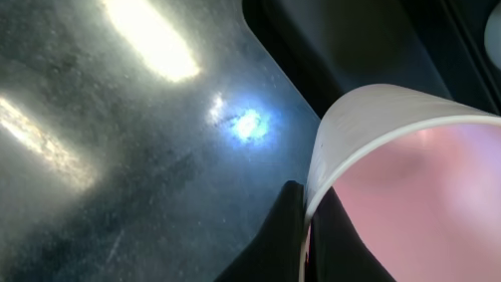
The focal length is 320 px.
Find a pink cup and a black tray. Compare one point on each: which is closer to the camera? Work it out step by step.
Pink cup: pixel (474, 200), depth ≈ 12.3 cm
Black tray: pixel (364, 17), depth ≈ 20.2 cm
Comparison: 12.3 < 20.2
Closer: pink cup
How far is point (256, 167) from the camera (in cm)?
23.1
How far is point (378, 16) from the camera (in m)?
0.203
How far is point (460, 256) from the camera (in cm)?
11.8
